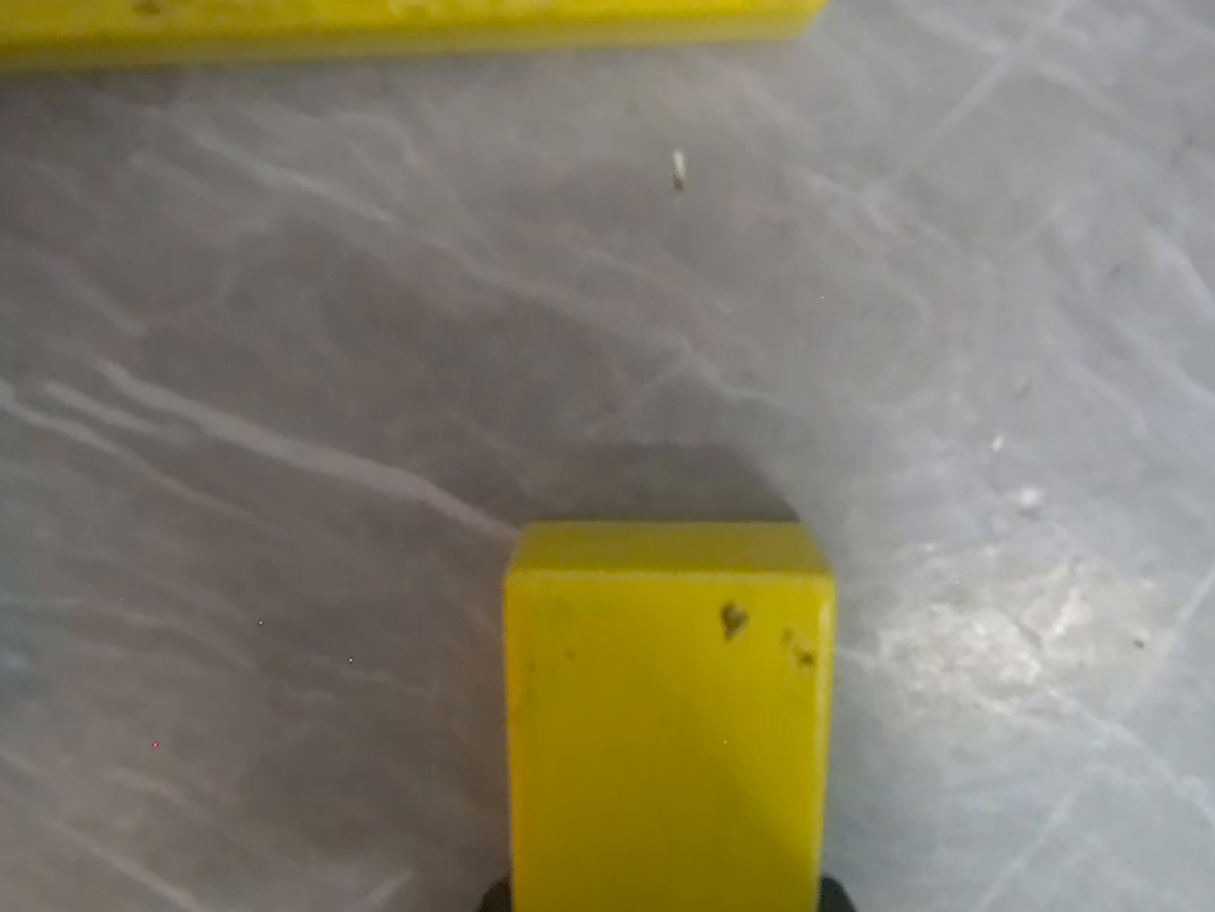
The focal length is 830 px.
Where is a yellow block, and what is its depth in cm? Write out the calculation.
Pixel: (666, 626)
Endpoints: (514, 867), (818, 867)
Apparent size = 818 - 514 = 304 px
Physical size ~ 2.9 cm
Depth = focal length * physical size / apparent size = 830 * 2.9 / 304 = 7.9 cm
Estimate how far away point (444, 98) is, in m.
0.07
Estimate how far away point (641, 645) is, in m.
0.07
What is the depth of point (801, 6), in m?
0.06
